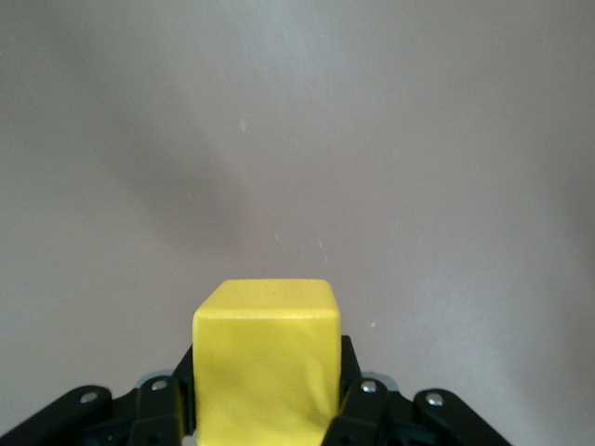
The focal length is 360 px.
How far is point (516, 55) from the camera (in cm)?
27.7
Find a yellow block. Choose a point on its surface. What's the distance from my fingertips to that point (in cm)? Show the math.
Where the fingertips would meet: at (276, 355), depth ≈ 16.4 cm
Yellow block: at (267, 334), depth ≈ 11.8 cm
Forward = object depth − fingertip depth = 11.8 − 16.4 = -4.6 cm
Right of the fingertips ≈ 0.0 cm
Down from the fingertips ≈ -2.3 cm
Straight-line distance = √(forward² + right² + down²) = √((-4.6)² + 0.0² + (-2.3)²) = 5.1 cm
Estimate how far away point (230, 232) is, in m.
0.289
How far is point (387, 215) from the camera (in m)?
0.289
